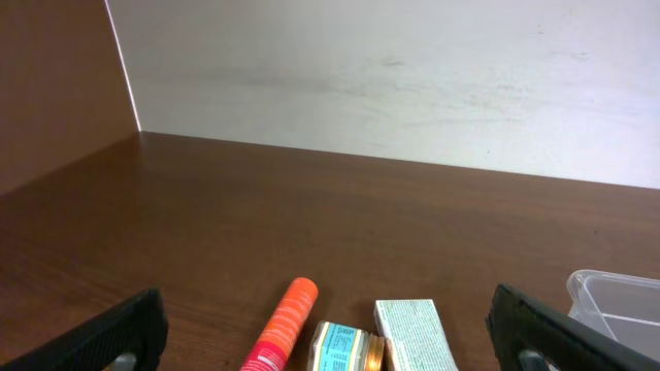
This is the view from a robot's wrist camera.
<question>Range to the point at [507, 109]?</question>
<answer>545 millimetres</answer>
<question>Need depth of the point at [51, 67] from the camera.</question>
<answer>531 millimetres</answer>
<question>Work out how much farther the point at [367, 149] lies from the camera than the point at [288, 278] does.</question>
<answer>281 millimetres</answer>
